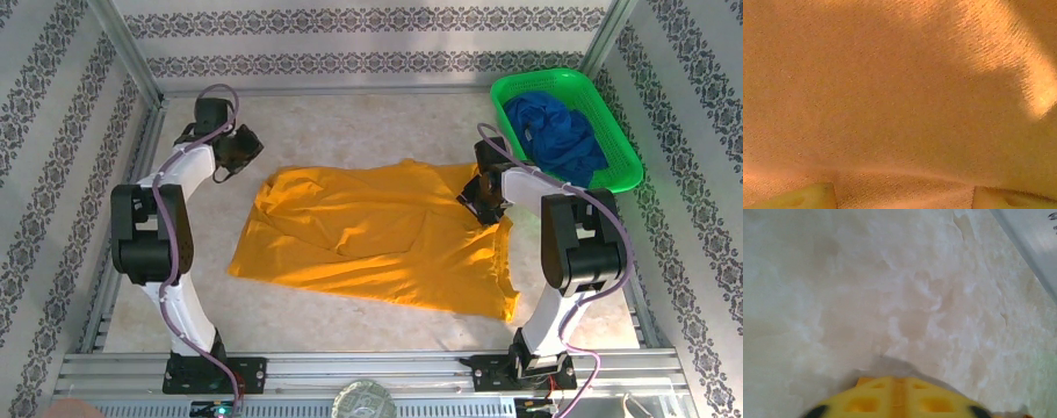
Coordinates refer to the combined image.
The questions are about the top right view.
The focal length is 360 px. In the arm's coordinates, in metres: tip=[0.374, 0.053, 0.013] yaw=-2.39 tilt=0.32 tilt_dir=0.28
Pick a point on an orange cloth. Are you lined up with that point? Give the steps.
Orange cloth: at (887, 24)
Where the gripper would land: (907, 200)
Gap right in the picture ≈ -0.004 m
Gap up in the picture ≈ 0.047 m
Picture right, in the arm's axes = (cos(yaw), sin(yaw)) = (cos(-2.39), sin(-2.39)) = (-0.731, -0.683)
Picture up, in the arm's axes = (-sin(yaw), cos(yaw)) = (0.683, -0.731)
Move = gap right * picture right + gap up * picture up = -0.004 * (-0.731, -0.683) + 0.047 * (0.683, -0.731) = (0.035, -0.032) m
Goal = tip + move = (0.374, 0.053) + (0.035, -0.032) = (0.409, 0.021) m
Distance to move = sqrt(0.035^2 + (-0.032)^2) = 0.047 m
Lined up (within 0.02 m)? 0.047 >= 0.02, so no
